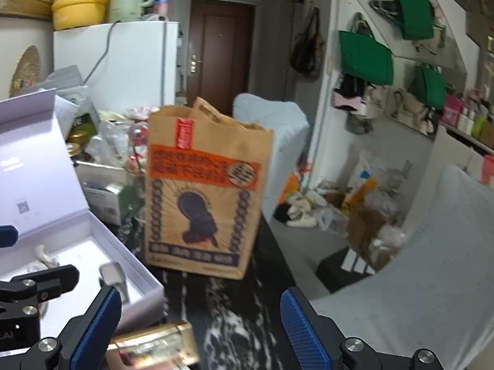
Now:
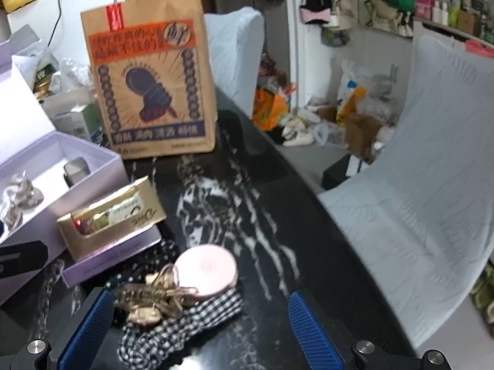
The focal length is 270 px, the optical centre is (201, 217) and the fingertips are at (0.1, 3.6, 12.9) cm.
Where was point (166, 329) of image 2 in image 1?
out of view
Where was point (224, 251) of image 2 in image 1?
out of view
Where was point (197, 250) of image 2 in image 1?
out of view
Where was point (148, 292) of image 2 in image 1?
out of view
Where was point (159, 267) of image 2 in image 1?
out of view
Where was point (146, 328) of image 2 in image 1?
out of view
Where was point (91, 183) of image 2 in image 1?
[133, 309]
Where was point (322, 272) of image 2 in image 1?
out of view
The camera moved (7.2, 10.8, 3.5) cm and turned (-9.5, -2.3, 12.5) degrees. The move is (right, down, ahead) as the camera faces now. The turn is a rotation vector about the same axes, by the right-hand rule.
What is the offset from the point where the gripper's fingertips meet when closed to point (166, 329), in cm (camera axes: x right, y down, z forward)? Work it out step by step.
Match in image 1: out of view, so can't triangulate
Depth by eye ≈ 17.0 cm
Right of the camera ≈ -2.4 cm
Down from the camera ≈ 7.6 cm
From the fingertips = (right, down, depth) - fingertips = (-2.4, 7.6, 17.0) - (0.1, 3.6, 12.9) = (-2.5, 4.0, 4.1) cm
Between the fingers? no
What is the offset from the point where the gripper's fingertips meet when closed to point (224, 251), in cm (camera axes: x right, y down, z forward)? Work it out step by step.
Match in image 1: out of view, so can't triangulate
Depth by eye ≈ 22.1 cm
Right of the camera = (x - centre x) * depth / focal length = (224 - 201) * 22.1 / 270 = 1.9 cm
Down from the camera = (y - centre y) * depth / focal length = (251 - 217) * 22.1 / 270 = 2.8 cm
From the fingertips = (right, down, depth) - fingertips = (1.9, 2.8, 22.1) - (0.1, 3.6, 12.9) = (1.8, -0.8, 9.2) cm
Between the fingers? no
